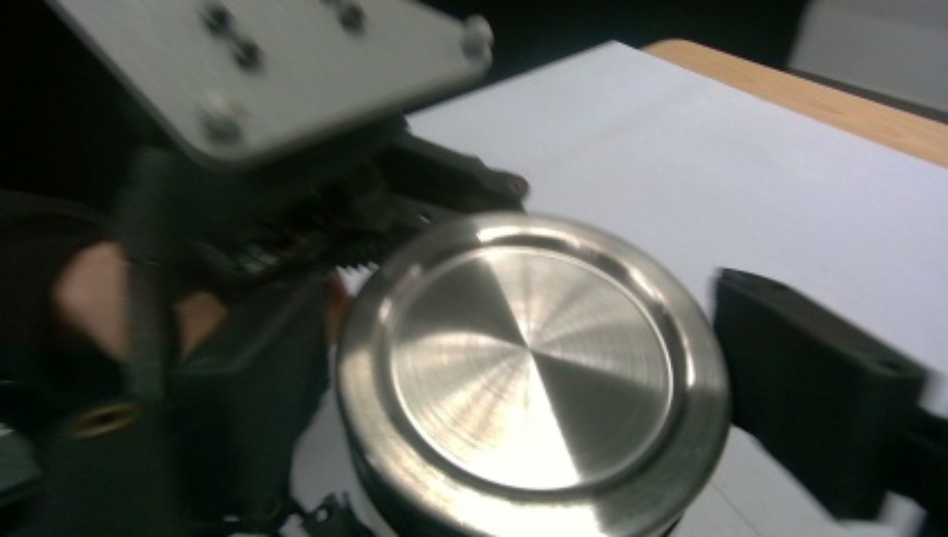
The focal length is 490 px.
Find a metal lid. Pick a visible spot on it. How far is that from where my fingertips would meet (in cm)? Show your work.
Where the fingertips would meet: at (511, 296), depth ≈ 11.2 cm
Metal lid: at (535, 377), depth ≈ 7.9 cm
Forward = object depth - fingertip depth = 7.9 - 11.2 = -3.3 cm
Right of the fingertips ≈ 0.1 cm
Down from the fingertips ≈ 1.1 cm
Straight-line distance = √(forward² + right² + down²) = √((-3.3)² + 0.1² + 1.1²) = 3.5 cm
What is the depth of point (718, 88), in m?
0.465
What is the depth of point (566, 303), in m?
0.088
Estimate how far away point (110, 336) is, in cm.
16.5
